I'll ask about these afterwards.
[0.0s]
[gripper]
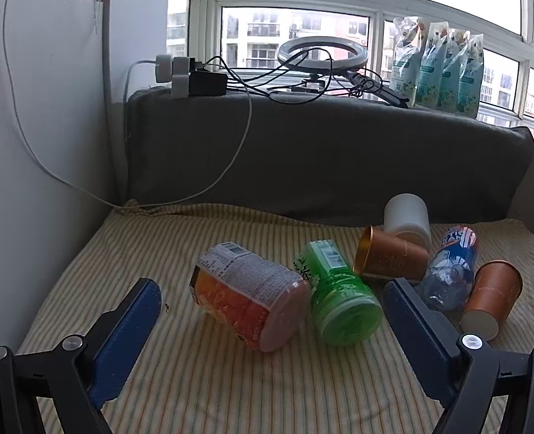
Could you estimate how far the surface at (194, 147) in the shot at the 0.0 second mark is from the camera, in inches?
18.8 inches
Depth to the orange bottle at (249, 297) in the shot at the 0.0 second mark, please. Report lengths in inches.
9.5 inches
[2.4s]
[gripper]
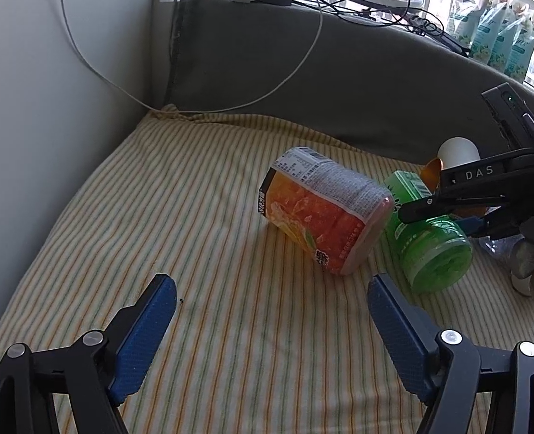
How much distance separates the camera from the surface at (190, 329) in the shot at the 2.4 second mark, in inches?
7.7 inches
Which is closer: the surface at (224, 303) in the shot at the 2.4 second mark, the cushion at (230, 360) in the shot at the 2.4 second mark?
the cushion at (230, 360) in the shot at the 2.4 second mark
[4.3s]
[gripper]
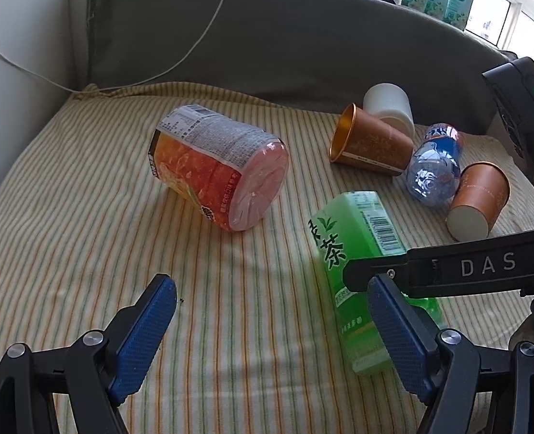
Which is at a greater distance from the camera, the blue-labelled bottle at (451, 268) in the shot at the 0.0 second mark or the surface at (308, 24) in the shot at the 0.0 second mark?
the surface at (308, 24) in the shot at the 0.0 second mark
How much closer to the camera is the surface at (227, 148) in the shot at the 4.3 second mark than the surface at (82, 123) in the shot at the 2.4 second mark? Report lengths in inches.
4.4 inches
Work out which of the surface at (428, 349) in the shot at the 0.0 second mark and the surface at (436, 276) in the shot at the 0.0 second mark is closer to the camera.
the surface at (428, 349) in the shot at the 0.0 second mark
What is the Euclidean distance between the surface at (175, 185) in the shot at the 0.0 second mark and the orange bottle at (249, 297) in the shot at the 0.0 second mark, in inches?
12.9 inches
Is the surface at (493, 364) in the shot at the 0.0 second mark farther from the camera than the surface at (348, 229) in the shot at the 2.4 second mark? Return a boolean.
false
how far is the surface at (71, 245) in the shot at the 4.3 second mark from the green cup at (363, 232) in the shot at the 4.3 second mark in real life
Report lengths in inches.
8.9 inches
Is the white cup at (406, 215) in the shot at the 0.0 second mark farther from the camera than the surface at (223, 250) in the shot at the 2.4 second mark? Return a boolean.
true
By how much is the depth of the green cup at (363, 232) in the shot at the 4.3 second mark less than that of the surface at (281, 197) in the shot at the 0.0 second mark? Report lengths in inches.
12.7 inches
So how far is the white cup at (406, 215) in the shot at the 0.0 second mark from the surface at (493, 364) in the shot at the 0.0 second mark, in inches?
13.9 inches
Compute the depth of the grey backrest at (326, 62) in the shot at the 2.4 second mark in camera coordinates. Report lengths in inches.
15.5 inches
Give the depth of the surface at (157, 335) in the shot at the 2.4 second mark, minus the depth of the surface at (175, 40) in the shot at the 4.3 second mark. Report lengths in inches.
-11.1 inches
